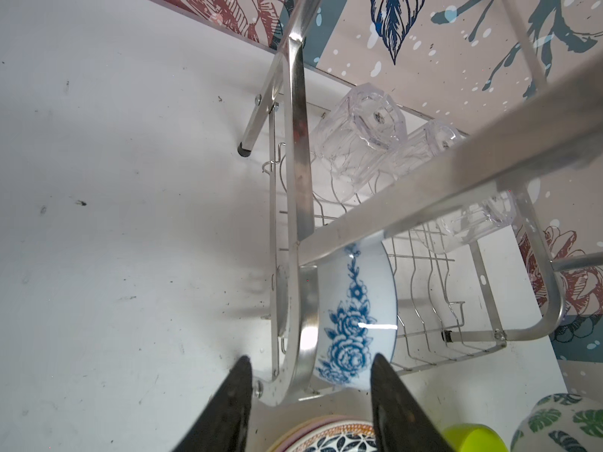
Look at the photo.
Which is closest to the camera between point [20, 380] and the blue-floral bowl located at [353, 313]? The blue-floral bowl located at [353, 313].
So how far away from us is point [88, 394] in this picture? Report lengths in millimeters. 193 millimeters.
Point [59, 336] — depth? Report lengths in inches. 7.7 inches.
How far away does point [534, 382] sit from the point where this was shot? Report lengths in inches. 17.6 inches.
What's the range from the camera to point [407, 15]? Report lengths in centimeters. 39.7 centimeters.
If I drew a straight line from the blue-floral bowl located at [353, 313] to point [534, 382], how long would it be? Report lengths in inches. 21.0 inches.
